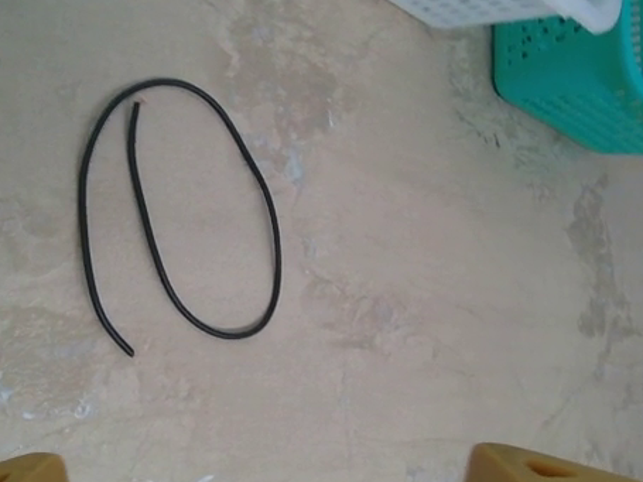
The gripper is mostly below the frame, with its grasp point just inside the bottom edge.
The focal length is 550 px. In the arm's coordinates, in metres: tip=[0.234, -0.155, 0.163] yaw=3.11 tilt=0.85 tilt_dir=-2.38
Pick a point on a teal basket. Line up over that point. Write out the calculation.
Teal basket: pixel (628, 89)
Spot straight below the gripper: (18, 394)
Offset right in the image ≈ 0.326 m
Offset up in the image ≈ 0.175 m
Image right, in the arm's axes = (cos(yaw), sin(yaw)) = (cos(3.11), sin(3.11)) = (-1.000, 0.032)
Image up, in the arm's axes = (-sin(yaw), cos(yaw)) = (-0.032, -1.000)
Move = offset right × image right + offset up × image up = 0.326 × (-1.000, 0.032) + 0.175 × (-0.032, -1.000) = (-0.332, -0.165) m
New position = tip + move = (0.234, -0.155) + (-0.332, -0.165) = (-0.098, -0.320) m
Length of the move = √((-0.332)² + (-0.165)²) = 0.371 m
Lined up already (within 0.02 m)? 0.371 ≥ 0.02, so no
